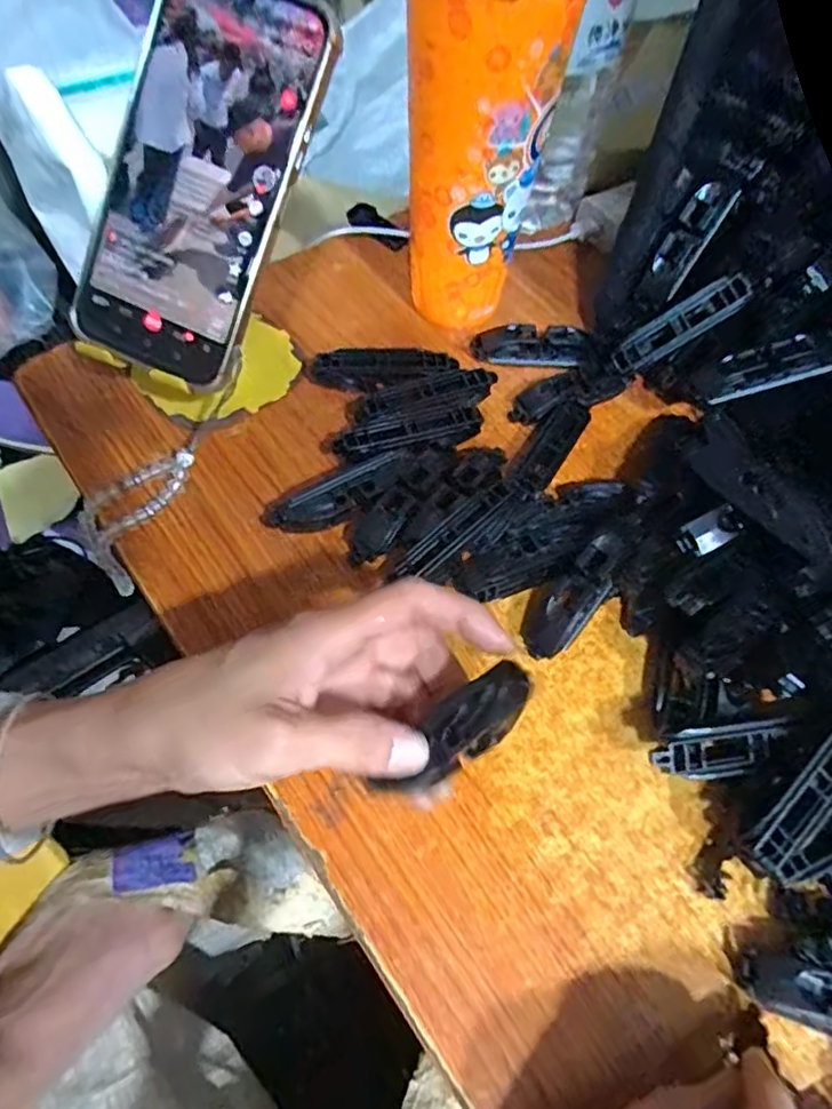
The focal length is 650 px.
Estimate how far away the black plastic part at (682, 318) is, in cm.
36.1
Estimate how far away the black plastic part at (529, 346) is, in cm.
39.5
